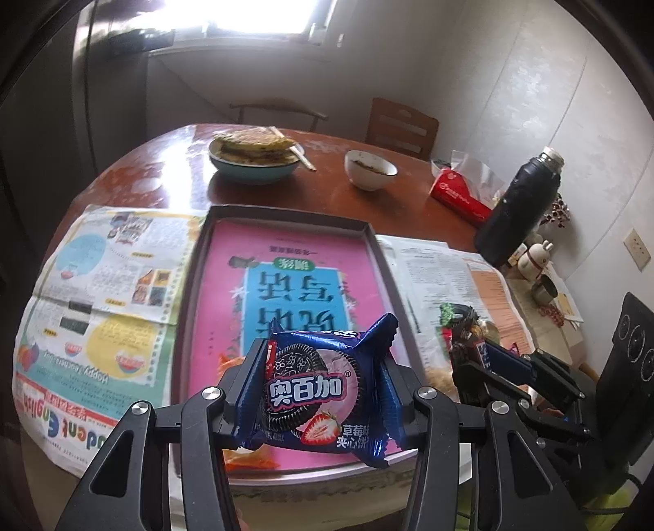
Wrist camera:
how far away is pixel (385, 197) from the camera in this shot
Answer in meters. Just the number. 0.514
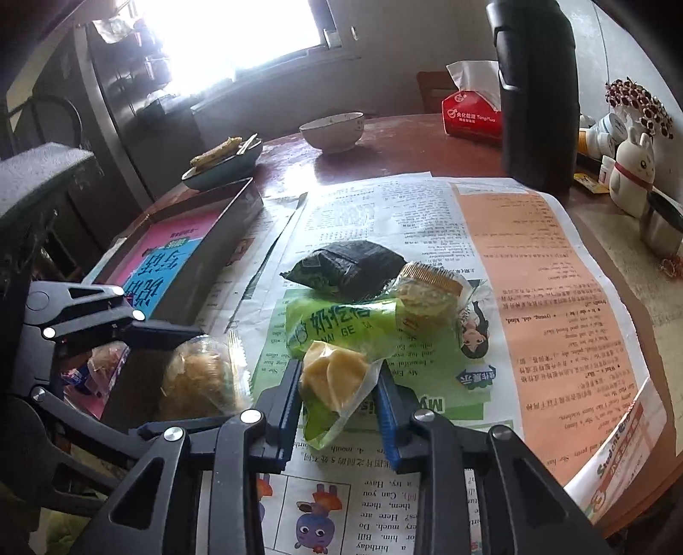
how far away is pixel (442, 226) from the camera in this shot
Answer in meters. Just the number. 0.197
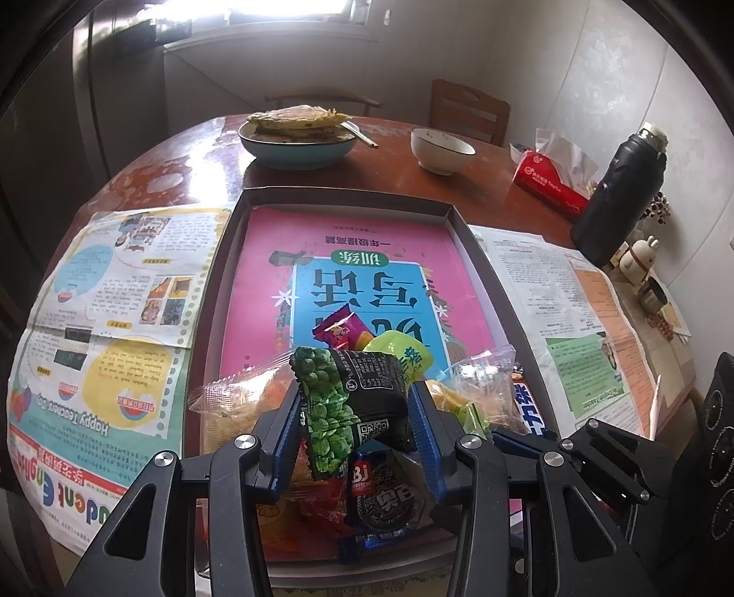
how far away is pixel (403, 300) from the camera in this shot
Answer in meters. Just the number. 0.229
